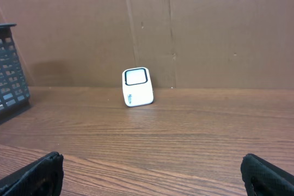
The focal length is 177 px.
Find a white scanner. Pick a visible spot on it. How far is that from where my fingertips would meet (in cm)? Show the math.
Where the fingertips would meet: pixel (156, 161), depth: about 9.5 cm
White scanner: pixel (138, 87), depth: about 53.6 cm
Ahead = object depth - fingertip depth = 53.6 - 9.5 = 44.1 cm
Right of the fingertips: about -5.8 cm
Down from the fingertips: about -6.3 cm
Straight-line distance = sqrt(ahead^2 + right^2 + down^2) = sqrt(44.1^2 + (-5.8)^2 + (-6.3)^2) = 44.9 cm
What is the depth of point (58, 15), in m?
0.682
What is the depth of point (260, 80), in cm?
54.6
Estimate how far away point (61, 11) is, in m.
0.671
